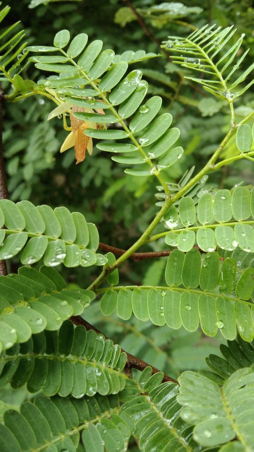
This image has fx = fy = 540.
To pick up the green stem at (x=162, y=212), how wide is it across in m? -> about 0.003 metres
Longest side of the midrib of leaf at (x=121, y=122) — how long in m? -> about 0.098 metres
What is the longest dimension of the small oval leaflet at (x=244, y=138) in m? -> about 0.015 metres
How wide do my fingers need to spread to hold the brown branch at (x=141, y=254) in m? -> about 0.004 metres
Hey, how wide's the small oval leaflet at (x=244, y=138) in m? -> about 0.008 metres
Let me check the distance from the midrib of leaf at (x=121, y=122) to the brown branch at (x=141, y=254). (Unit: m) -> about 0.075 metres
